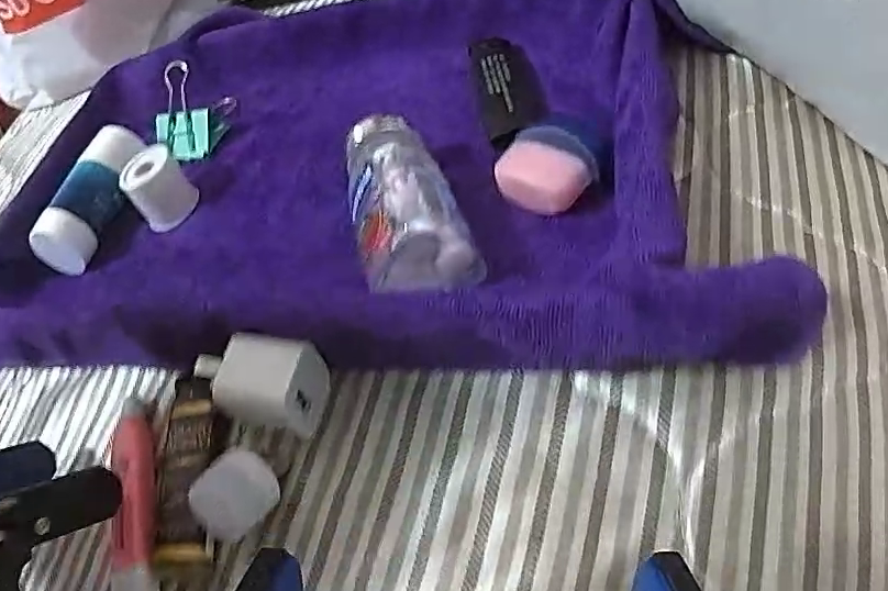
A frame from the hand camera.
Query: If rows were numbered upward starting from the bottom edge, which of the pink soap-like block located at (542,179) or the white charger plug would be in a higher-numbered row?
Result: the pink soap-like block
Query: For someone standing behind the camera and looking the same way, is the white charger plug to their right or left?
Result: left
Query: Would it be a mistake to describe the white charger plug as being to the right of the pink soap-like block located at (542,179) in this photo?
Result: yes
Query: Which side edge of the frame is the striped bed cover located at (842,523) farthest from: left or right?
Result: left
Query: Starting from the centre of the picture, which direction leads toward the striped bed cover located at (842,523), left or right?
Result: right
